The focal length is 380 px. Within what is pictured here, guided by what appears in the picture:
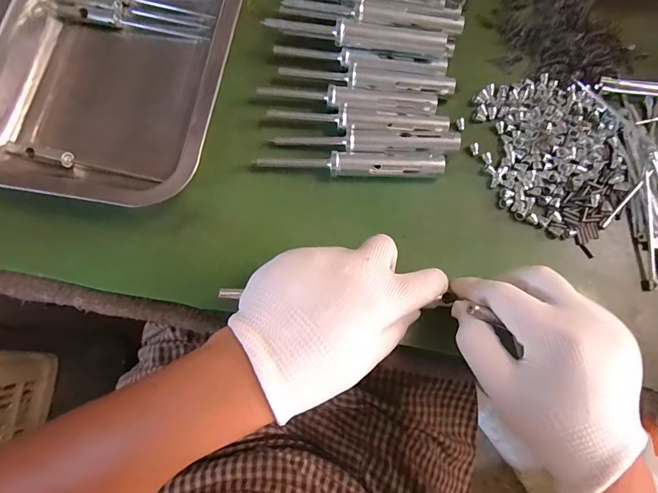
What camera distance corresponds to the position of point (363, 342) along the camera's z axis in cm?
21.2

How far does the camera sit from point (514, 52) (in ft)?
1.046

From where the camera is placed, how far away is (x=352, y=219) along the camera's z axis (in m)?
0.294

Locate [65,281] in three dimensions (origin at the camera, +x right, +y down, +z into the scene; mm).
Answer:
(-196, 26, 291)

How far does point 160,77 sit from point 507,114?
0.291m

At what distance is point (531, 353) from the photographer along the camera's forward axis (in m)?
0.206

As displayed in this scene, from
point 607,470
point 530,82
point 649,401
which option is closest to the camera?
point 607,470

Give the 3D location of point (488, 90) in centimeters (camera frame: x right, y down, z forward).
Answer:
(13.4, -13.1, 31.2)

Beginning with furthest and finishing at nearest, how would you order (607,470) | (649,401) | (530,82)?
(530,82) > (649,401) > (607,470)

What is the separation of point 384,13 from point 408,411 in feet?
1.192

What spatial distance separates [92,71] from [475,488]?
928mm

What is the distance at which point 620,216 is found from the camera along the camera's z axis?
0.289 metres

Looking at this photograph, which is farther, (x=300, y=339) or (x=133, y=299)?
(x=133, y=299)

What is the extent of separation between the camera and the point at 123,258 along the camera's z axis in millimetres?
289

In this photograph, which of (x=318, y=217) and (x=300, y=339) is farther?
(x=318, y=217)

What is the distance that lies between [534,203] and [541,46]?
138 millimetres

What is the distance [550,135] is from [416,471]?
0.324m

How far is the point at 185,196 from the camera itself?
0.986 feet

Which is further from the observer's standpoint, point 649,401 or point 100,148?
point 100,148

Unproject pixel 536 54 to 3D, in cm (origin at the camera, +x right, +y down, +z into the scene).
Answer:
(17.7, -16.4, 31.5)

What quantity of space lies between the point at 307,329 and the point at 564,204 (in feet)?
0.752

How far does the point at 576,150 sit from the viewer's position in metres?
0.297

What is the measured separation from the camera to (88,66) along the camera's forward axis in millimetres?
325
